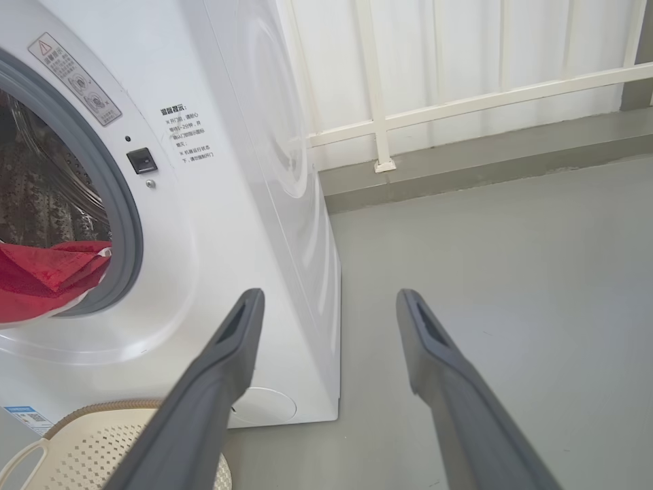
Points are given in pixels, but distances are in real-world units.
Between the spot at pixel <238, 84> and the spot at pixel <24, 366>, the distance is 0.49 m.
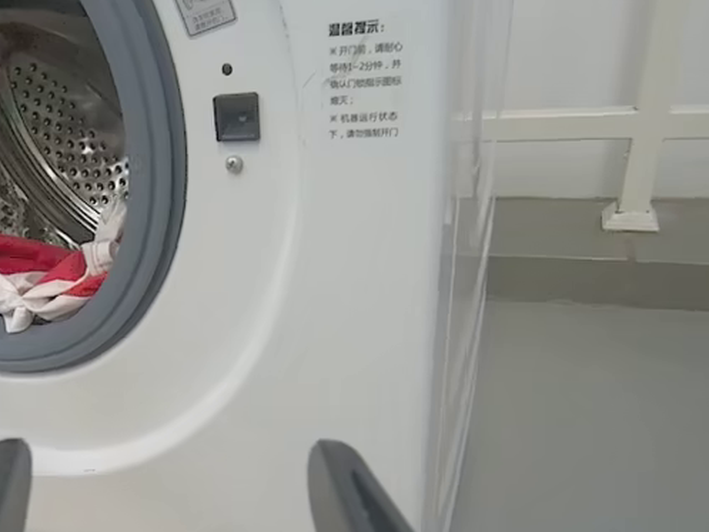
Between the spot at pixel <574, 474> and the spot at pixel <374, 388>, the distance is 0.47 m.
